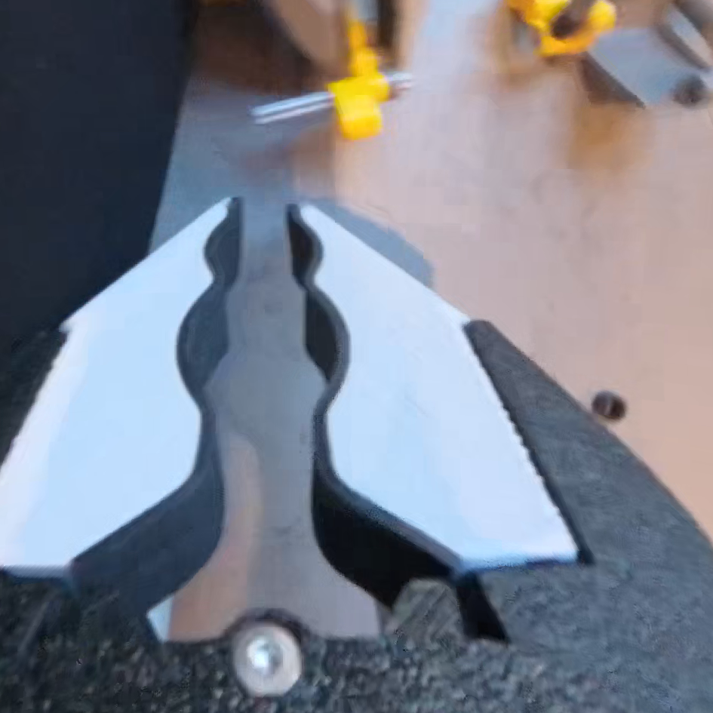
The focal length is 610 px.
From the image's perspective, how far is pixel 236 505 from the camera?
16.9cm

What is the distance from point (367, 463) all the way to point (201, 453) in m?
0.02

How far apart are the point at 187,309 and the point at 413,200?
88 mm

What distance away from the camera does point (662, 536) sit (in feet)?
0.24

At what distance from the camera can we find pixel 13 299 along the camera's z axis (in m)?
0.12

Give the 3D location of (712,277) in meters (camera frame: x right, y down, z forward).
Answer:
(0.096, -0.024, 0.182)

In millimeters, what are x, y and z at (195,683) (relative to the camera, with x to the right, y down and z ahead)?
(-14, 26, 53)

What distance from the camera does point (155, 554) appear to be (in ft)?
0.23

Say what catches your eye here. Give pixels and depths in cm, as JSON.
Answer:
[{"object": "yellow beam", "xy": [359, 47], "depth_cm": 13.9}]

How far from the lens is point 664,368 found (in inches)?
7.25

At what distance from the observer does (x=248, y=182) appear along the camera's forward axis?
0.15 m

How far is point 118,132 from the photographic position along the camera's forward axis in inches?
5.27

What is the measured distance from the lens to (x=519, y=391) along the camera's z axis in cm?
9.0

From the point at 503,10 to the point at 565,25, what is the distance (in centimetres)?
1.8
